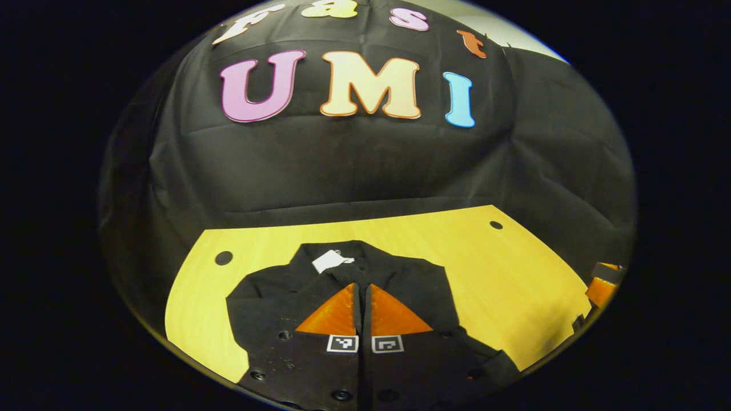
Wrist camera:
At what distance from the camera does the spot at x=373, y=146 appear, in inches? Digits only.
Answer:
23.0
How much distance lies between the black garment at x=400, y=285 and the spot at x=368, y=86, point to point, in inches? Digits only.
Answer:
24.8
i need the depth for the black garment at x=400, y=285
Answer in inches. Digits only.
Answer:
11.1
